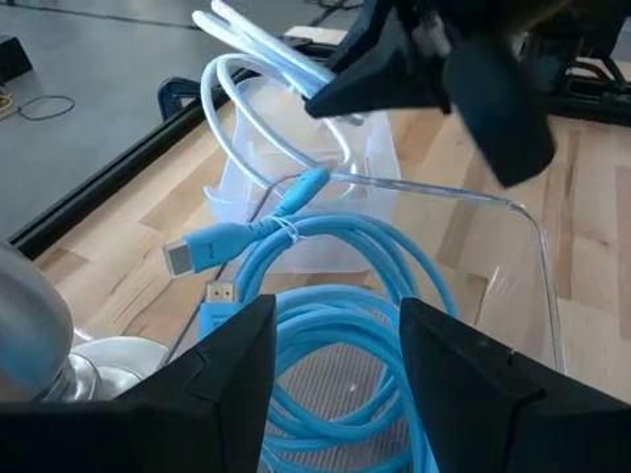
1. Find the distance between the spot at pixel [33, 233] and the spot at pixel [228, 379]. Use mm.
387 mm
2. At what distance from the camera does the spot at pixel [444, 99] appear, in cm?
22.1 cm
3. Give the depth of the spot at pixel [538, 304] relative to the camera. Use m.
0.317 m
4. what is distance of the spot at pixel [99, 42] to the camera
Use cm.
324.1 cm
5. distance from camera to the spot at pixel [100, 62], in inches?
117.0 in
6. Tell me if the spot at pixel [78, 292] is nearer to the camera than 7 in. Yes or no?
no
